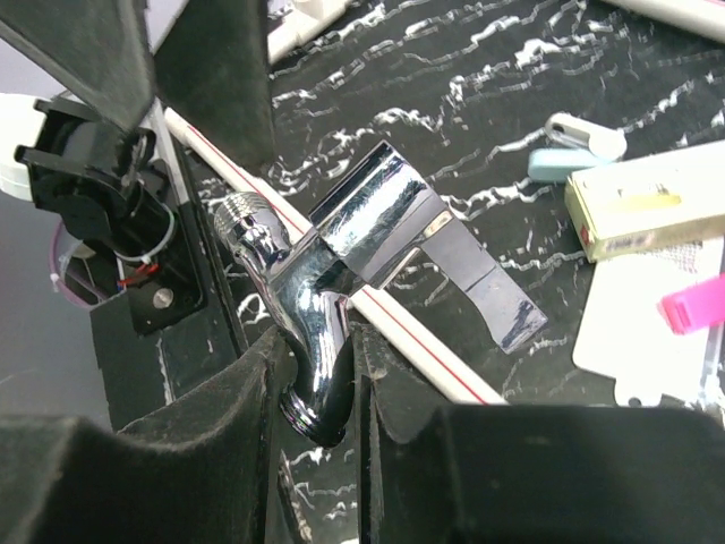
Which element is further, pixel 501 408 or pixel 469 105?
pixel 469 105

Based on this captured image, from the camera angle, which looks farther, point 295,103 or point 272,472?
point 295,103

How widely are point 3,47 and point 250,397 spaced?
68.9cm

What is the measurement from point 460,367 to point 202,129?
223mm

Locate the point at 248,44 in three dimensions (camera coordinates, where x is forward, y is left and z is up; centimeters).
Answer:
(19.7, 4.6, 9.2)

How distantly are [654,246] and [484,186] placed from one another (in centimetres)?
13.4

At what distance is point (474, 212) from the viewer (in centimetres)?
40.8

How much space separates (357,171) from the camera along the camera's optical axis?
0.127m

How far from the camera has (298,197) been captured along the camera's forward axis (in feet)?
1.501

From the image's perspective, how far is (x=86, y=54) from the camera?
0.117 m

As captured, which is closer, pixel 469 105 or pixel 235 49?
pixel 235 49

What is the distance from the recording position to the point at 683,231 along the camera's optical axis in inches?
13.11

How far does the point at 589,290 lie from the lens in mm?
356

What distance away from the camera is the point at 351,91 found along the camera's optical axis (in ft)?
1.665

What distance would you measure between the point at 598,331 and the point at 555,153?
0.142 m

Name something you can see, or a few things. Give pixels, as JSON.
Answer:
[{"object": "shiny chrome water faucet", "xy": [317, 282]}]

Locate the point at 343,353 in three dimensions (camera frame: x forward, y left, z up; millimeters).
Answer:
(124, 5, -21)

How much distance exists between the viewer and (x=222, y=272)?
17.20 inches
